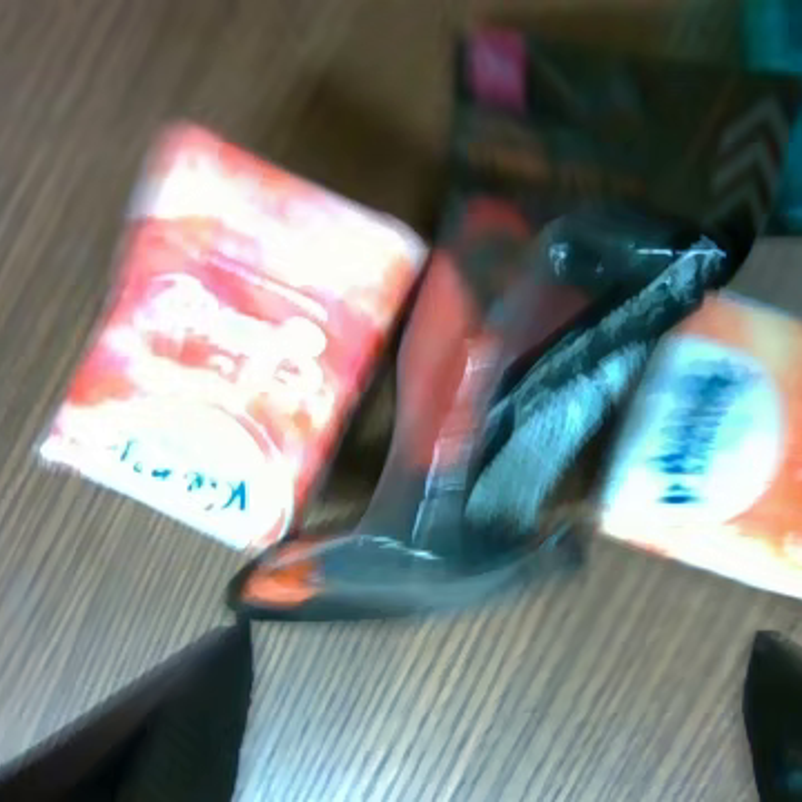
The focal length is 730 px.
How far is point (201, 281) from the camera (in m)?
0.140
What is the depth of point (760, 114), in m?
0.131
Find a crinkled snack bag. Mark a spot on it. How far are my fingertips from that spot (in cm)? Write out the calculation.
Where the fingertips would meet: at (495, 664), depth ≈ 9.5 cm
Crinkled snack bag: at (268, 268), depth ≈ 14.0 cm
Forward = object depth − fingertip depth = 14.0 − 9.5 = 4.5 cm
Right of the fingertips ≈ -4.4 cm
Down from the fingertips ≈ -6.0 cm
Distance = √(forward² + right² + down²) = √(4.5² + (-4.4)² + (-6.0)²) = 8.7 cm
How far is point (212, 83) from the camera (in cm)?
17.4
